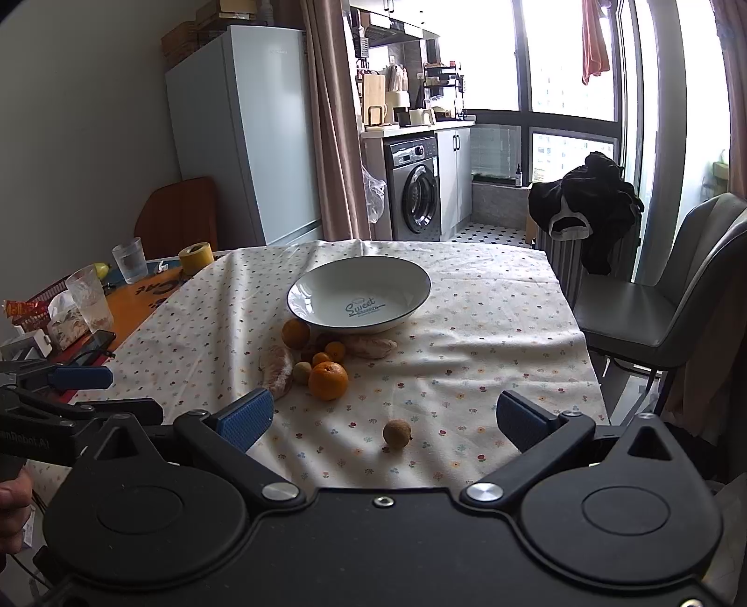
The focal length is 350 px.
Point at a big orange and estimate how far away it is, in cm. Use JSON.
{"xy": [328, 381], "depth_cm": 35.4}
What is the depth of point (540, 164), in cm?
255.7
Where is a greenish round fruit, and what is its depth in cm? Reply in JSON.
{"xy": [301, 372], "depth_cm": 38.1}
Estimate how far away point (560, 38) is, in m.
1.819
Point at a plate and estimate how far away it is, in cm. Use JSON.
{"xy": [360, 299], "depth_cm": 53.3}
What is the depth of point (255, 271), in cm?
68.4
